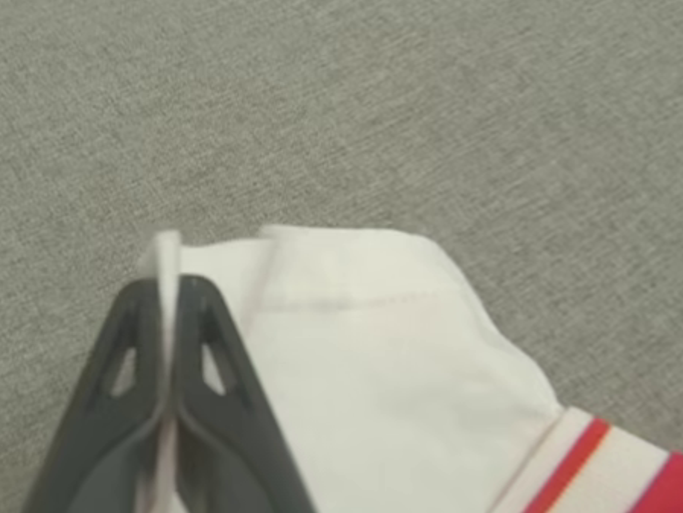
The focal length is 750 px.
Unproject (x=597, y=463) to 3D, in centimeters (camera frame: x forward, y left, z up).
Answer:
(16.3, -4.9, -4.1)

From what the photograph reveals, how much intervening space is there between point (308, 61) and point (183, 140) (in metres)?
0.046

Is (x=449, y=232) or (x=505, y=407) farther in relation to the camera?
(x=449, y=232)

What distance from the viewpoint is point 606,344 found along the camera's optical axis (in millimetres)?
188

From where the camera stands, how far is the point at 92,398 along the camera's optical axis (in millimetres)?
78

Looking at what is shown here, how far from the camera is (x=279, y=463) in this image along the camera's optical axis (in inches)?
2.93

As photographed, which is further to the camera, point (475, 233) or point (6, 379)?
point (475, 233)

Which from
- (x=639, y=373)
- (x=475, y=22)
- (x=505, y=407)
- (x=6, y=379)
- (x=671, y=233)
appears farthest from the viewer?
(x=475, y=22)

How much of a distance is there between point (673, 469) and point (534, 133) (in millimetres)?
91

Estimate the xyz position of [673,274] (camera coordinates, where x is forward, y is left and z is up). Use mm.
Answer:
(203, -77, -4)

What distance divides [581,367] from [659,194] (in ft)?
0.191

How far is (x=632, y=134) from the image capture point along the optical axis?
0.223m

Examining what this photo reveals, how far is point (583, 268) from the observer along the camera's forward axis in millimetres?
197

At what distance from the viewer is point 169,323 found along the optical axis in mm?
90

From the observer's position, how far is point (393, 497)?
0.153 meters

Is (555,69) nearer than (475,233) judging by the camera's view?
No

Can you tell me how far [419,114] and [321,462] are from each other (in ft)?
0.331

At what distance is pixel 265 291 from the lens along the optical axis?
162mm

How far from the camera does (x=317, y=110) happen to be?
0.668ft

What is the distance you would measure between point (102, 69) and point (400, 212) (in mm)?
89

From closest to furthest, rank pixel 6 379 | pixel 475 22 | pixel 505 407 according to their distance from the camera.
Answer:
pixel 6 379, pixel 505 407, pixel 475 22

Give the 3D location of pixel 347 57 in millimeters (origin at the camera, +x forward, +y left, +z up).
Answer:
(217, -1, 57)

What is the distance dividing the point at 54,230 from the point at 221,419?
106 mm
